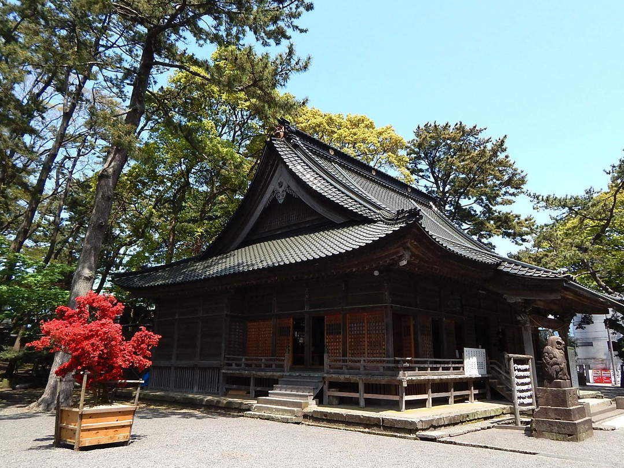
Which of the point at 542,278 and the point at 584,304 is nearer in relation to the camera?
the point at 542,278

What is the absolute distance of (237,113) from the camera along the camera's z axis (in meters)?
27.9

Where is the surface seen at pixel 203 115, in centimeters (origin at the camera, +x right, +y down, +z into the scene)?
(-631, -690, 2418)

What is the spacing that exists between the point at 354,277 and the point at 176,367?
27.1 ft

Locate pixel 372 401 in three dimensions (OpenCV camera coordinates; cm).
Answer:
(162, 445, 1106)

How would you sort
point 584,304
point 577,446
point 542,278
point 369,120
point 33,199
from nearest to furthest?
point 577,446, point 542,278, point 584,304, point 33,199, point 369,120

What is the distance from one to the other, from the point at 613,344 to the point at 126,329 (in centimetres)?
4471

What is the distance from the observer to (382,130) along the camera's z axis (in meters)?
32.7

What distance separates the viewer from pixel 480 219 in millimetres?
34615

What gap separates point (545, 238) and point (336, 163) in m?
13.5

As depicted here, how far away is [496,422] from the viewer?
1015 centimetres

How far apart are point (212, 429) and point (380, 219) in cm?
701

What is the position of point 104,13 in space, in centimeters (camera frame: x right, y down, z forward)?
(-612, -649, 1222)

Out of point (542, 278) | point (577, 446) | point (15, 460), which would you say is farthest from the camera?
point (542, 278)

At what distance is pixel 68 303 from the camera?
13.1 metres

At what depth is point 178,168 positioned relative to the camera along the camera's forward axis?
24412mm

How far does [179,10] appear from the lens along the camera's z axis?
13.2 meters

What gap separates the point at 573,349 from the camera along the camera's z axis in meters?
14.4

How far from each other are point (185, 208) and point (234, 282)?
39.6 ft

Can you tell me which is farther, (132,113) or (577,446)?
(132,113)

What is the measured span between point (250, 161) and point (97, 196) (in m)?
12.6

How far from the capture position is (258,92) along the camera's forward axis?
46.8ft
